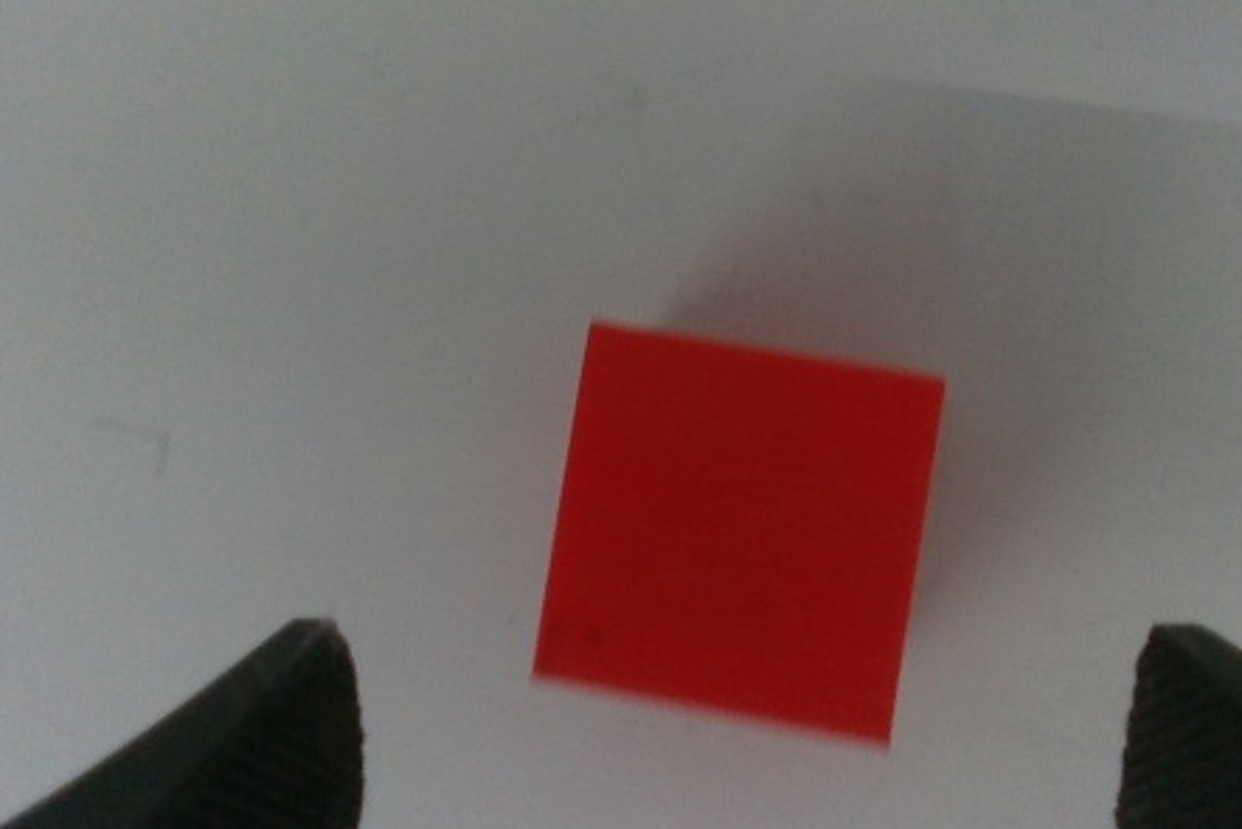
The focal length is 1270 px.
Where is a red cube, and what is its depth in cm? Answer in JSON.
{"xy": [740, 535], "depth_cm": 16.9}
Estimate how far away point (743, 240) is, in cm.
22.0
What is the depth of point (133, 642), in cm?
23.0
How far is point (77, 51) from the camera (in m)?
0.237
